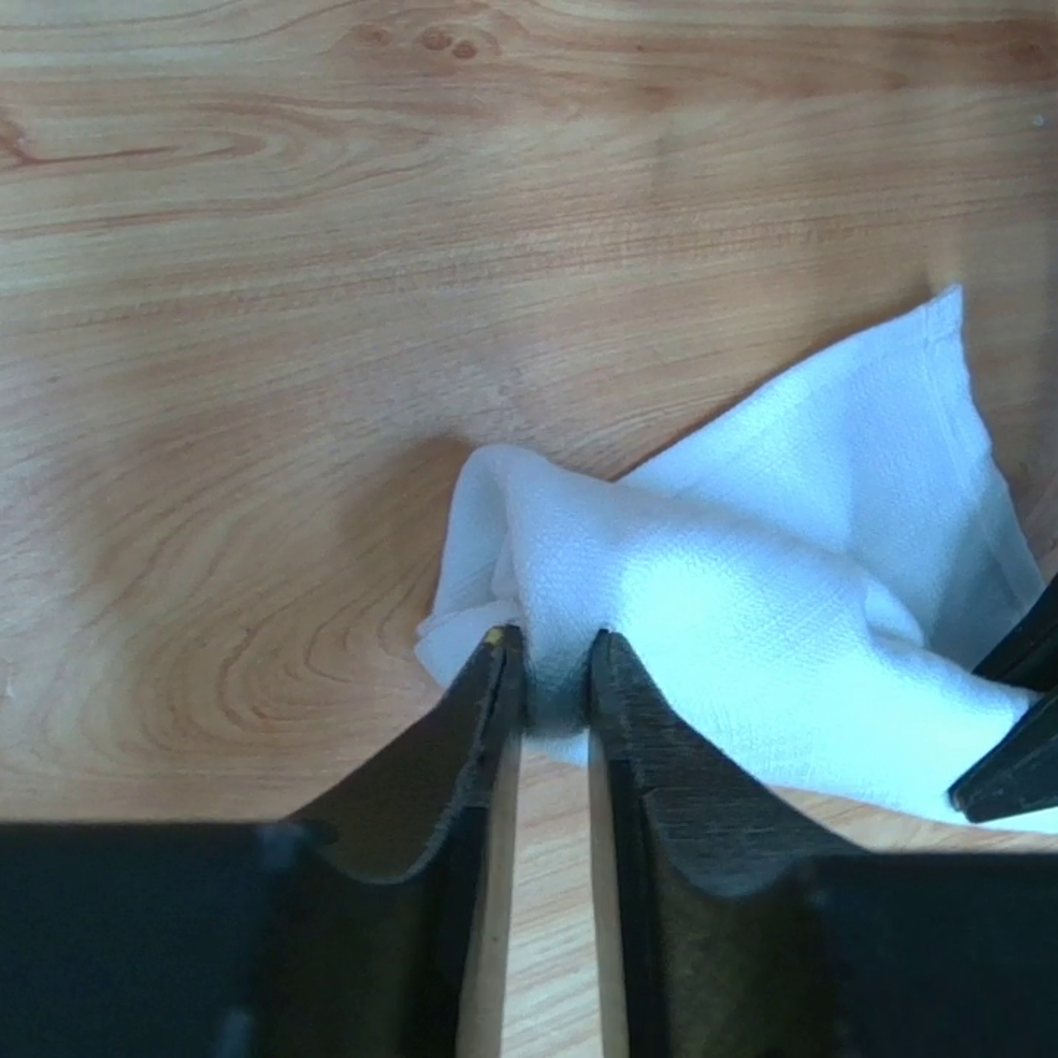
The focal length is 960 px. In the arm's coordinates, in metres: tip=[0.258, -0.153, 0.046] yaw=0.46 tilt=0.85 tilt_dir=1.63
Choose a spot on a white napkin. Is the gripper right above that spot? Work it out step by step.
White napkin: at (805, 567)
Going straight down, the gripper lands at: (556, 659)
Gap right in the picture ≈ 0.057 m
Gap up in the picture ≈ 0.010 m
Picture right, in the arm's axes = (cos(yaw), sin(yaw)) = (cos(0.46), sin(0.46)) = (0.896, 0.444)
Picture up, in the arm's axes = (-sin(yaw), cos(yaw)) = (-0.444, 0.896)
Move = gap right × picture right + gap up × picture up = 0.057 × (0.896, 0.444) + 0.010 × (-0.444, 0.896) = (0.047, 0.034) m
Goal = tip + move = (0.258, -0.153) + (0.047, 0.034) = (0.305, -0.119) m
Length of the move = √(0.047² + 0.034²) = 0.058 m
Lined up (within 0.02 m)? 0.058 ≥ 0.02, so no
